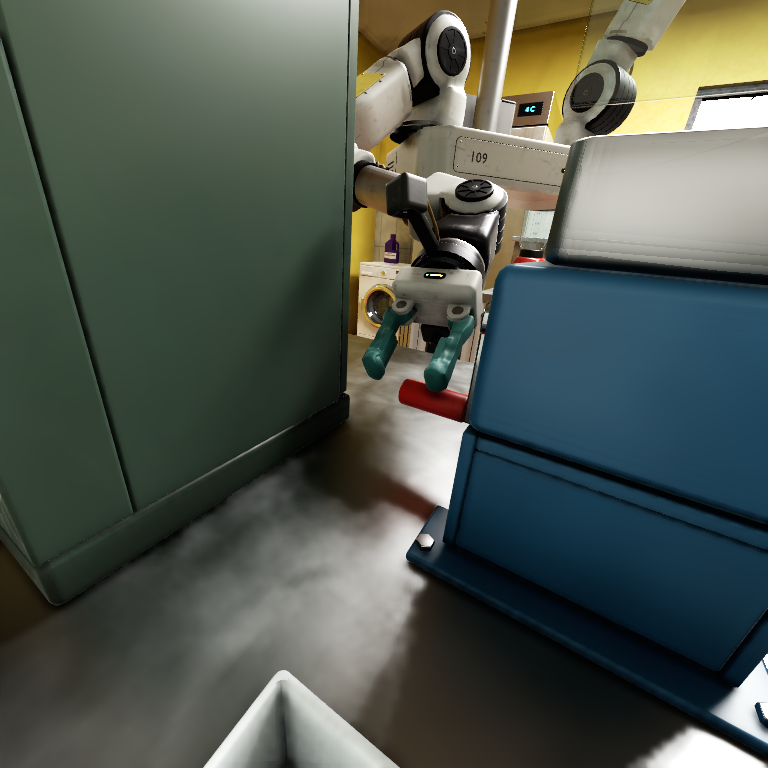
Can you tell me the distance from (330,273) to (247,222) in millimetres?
82

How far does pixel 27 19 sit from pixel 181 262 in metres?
0.084

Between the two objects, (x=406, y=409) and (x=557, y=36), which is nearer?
(x=406, y=409)

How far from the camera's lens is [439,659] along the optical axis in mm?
156

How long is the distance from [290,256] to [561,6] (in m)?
3.667

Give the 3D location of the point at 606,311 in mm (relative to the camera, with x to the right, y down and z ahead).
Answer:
(86, -28, 131)

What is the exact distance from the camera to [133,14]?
131 mm

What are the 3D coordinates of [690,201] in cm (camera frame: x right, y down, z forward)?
(11.6, -6.9, 12.8)

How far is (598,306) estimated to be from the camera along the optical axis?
0.132 metres

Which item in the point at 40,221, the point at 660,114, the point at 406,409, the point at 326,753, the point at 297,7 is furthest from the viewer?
the point at 660,114

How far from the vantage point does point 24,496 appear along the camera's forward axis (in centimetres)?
14.0

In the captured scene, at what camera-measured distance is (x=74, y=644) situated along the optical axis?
151 mm

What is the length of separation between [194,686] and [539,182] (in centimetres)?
77.1

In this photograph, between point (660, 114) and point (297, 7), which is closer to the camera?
point (297, 7)

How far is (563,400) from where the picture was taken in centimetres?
14.9

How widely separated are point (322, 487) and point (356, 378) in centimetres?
22.1

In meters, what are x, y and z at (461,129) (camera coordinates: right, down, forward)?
(0.126, -0.413, 0.551)

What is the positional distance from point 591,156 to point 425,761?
243 mm

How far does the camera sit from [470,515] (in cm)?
19.3

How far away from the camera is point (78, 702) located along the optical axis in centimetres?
13.3

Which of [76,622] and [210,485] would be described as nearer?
[76,622]

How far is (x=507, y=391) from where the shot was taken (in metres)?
0.161

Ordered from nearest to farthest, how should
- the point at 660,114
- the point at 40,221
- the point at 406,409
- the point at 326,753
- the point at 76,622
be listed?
the point at 326,753
the point at 40,221
the point at 76,622
the point at 406,409
the point at 660,114
